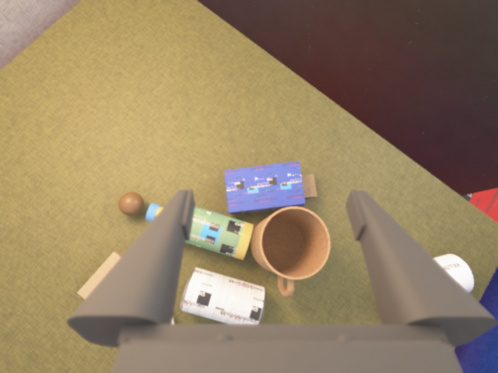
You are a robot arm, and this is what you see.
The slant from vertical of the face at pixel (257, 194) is 80 degrees.
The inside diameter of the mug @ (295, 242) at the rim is 0.092 meters.
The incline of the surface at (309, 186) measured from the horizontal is 0 degrees.
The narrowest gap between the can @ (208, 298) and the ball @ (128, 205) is 0.128 meters.
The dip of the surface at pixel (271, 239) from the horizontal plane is 0 degrees.
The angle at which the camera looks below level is 77 degrees.
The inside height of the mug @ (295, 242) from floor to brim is 0.122 meters.
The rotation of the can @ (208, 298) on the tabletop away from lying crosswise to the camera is 16 degrees.
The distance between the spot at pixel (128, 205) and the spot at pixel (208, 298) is 0.192 meters.
